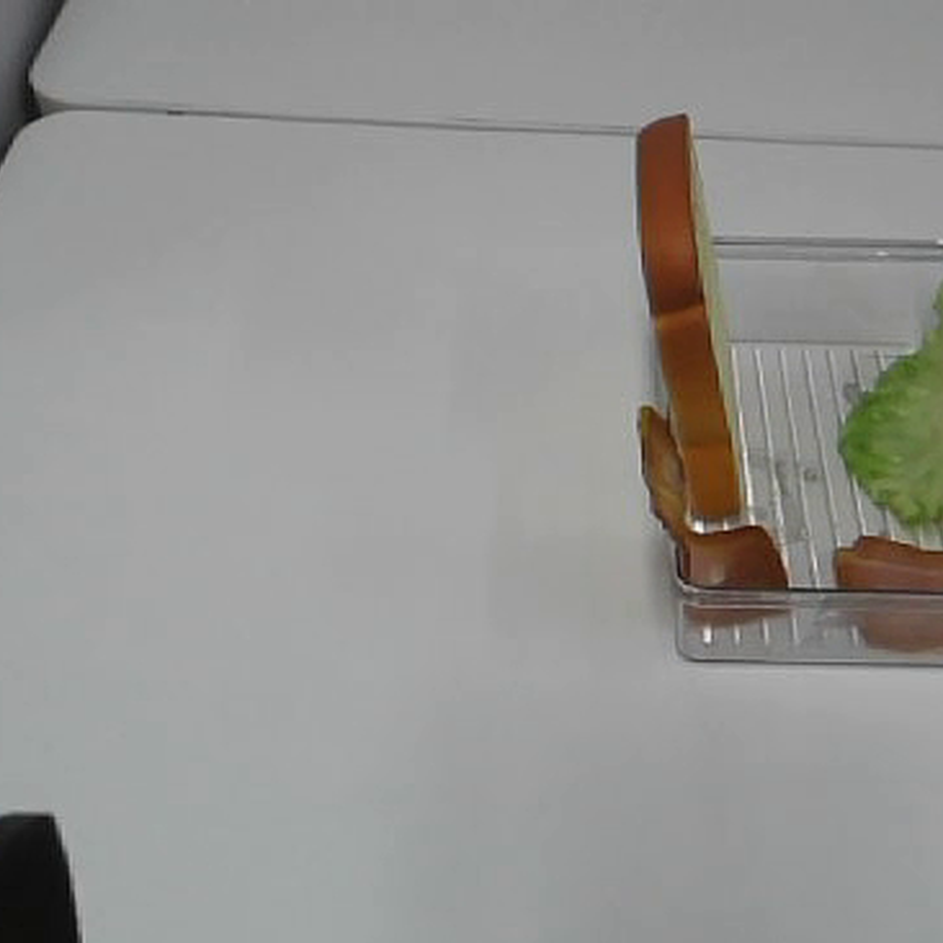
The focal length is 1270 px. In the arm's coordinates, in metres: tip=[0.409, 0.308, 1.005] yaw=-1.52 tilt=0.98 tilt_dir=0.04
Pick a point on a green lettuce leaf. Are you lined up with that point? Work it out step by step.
Green lettuce leaf: at (931, 444)
Spot straight below the gripper: below the image
Gap right in the image ≈ 0.157 m
Gap up in the image ≈ 0.291 m
Image right, in the arm's axes = (cos(yaw), sin(yaw)) = (cos(-1.52), sin(-1.52)) = (0.051, -0.999)
Image up, in the arm's axes = (-sin(yaw), cos(yaw)) = (0.999, 0.051)
Move = gap right × image right + gap up × image up = 0.157 × (0.051, -0.999) + 0.291 × (0.999, 0.051) = (0.299, -0.142) m
Goal = tip + move = (0.409, 0.308) + (0.299, -0.142) = (0.708, 0.166) m
Length of the move = √(0.299² + (-0.142)²) = 0.331 m
Lined up (within 0.02 m)? 0.331 ≥ 0.02, so no
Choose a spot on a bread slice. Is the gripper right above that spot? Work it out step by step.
Bread slice: at (678, 269)
Spot straight below the gripper: below the image
Gap right in the image ≈ 0.043 m
Gap up in the image ≈ 0.281 m
Image right, in the arm's axes = (cos(yaw), sin(yaw)) = (cos(-1.52), sin(-1.52)) = (0.051, -0.999)
Image up, in the arm's axes = (-sin(yaw), cos(yaw)) = (0.999, 0.051)
Move = gap right × image right + gap up × image up = 0.043 × (0.051, -0.999) + 0.281 × (0.999, 0.051) = (0.283, -0.029) m
Goal = tip + move = (0.409, 0.308) + (0.283, -0.029) = (0.692, 0.279) m
Length of the move = √(0.283² + (-0.029)²) = 0.284 m
Lined up (within 0.02 m)? 0.284 ≥ 0.02, so no
